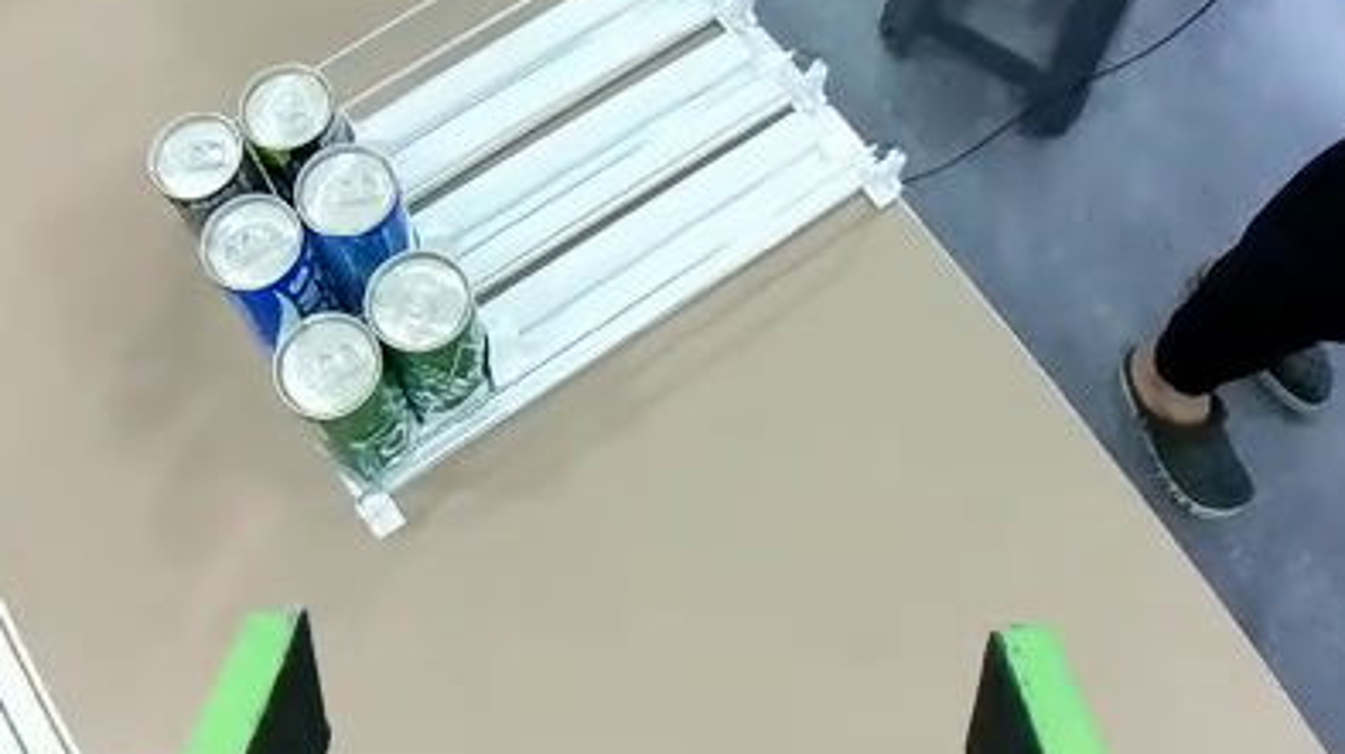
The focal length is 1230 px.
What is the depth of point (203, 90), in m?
0.778
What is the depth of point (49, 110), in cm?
77.2
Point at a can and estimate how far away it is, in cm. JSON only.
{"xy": [329, 370], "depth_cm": 56.3}
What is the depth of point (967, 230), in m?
1.743
